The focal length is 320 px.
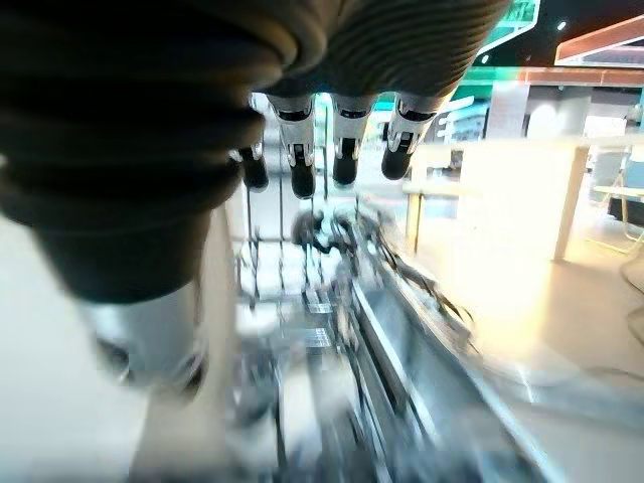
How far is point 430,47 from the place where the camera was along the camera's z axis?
6.9cm

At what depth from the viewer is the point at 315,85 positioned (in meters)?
0.078

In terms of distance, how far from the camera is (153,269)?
2.34 inches

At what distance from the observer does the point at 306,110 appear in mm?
120

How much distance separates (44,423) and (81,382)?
0.059 m

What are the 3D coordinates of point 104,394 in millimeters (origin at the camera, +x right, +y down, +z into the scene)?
(-98, 67, 152)

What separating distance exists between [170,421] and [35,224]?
16.2cm

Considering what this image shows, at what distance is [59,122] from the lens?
0.129 feet

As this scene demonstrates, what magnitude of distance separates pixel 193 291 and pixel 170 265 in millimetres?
13

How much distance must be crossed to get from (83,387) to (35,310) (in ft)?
0.120

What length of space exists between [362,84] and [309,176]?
10.1 cm

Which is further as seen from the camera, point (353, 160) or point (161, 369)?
point (353, 160)

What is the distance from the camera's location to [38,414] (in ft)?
0.469

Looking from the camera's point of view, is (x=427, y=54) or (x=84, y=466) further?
(x=84, y=466)

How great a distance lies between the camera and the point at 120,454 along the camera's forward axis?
15.0 centimetres

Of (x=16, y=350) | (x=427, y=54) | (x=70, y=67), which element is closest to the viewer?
(x=70, y=67)

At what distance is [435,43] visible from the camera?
0.068 metres

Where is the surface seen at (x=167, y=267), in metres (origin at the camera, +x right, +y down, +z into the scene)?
(-0.027, 0.002, 0.061)

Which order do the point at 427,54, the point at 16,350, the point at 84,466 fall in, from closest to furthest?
the point at 427,54
the point at 16,350
the point at 84,466

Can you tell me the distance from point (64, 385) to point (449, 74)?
15.2 centimetres

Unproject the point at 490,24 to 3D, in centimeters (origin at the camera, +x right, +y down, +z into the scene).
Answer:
(3.8, -4.8, 6.6)

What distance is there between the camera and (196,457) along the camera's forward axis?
0.563 feet

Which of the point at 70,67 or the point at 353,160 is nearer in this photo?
the point at 70,67
